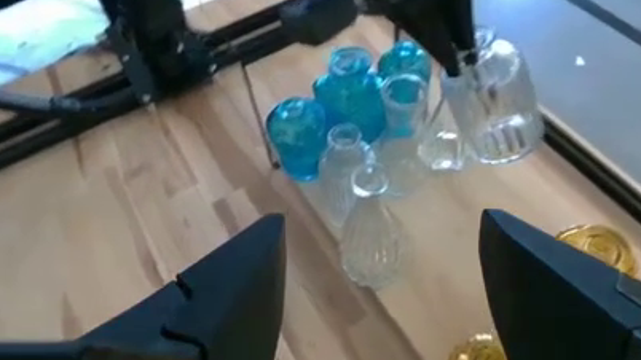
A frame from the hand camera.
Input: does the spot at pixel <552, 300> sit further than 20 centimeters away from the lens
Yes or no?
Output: no
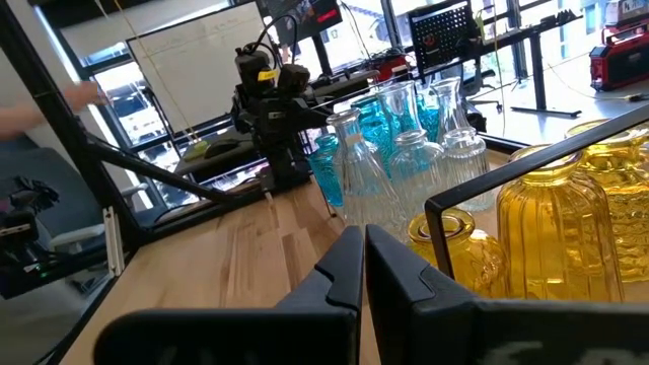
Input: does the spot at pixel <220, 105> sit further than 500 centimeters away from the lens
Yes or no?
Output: no
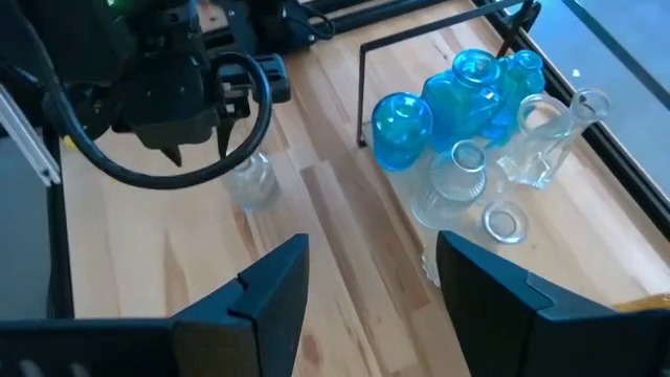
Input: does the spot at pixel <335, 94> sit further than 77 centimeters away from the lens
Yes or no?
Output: no
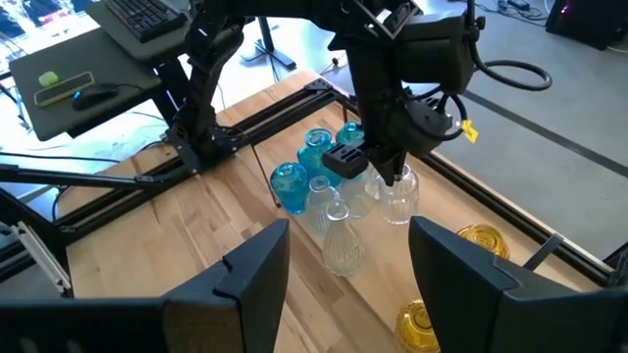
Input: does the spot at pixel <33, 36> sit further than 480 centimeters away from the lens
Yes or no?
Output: no
